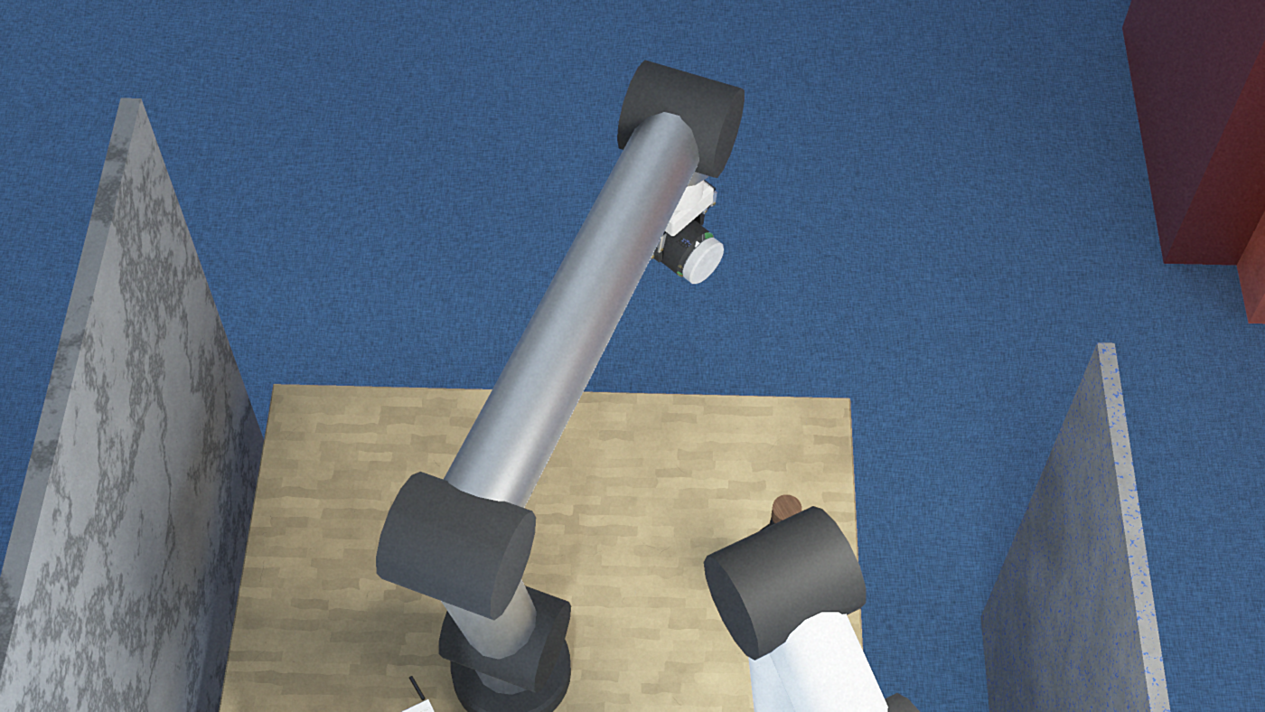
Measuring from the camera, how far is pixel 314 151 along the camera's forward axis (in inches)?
122.62

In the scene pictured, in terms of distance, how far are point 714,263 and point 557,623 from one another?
485 mm

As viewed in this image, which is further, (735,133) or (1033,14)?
(1033,14)

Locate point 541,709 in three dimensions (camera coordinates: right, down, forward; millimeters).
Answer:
(-97, 379, 1816)

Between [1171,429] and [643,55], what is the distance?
1.20 metres

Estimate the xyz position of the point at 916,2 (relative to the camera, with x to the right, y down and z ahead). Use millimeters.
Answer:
(557, -693, 3323)

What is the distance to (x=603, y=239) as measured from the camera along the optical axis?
5.407 ft

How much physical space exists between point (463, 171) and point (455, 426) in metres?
1.13

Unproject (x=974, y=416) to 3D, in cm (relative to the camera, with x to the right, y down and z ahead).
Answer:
(56.7, 10.1, 281.1)

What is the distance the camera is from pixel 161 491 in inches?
69.05

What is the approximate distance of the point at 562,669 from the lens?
72.32 inches

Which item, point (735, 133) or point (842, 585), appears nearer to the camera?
point (842, 585)

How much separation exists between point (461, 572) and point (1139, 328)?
5.925 ft

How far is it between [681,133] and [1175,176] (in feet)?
4.83

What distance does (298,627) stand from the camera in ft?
6.23

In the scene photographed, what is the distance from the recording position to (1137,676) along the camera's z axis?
177.6cm

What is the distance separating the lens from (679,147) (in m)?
1.73

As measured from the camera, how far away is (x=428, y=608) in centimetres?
191.3

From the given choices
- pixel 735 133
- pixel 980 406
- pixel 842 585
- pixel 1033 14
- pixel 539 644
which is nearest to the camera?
pixel 842 585

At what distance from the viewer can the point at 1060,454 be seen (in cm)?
213.3

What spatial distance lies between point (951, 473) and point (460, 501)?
4.792 ft

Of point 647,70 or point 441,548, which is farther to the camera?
point 647,70

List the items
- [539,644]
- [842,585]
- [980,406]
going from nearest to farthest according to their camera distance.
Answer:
[842,585] → [539,644] → [980,406]
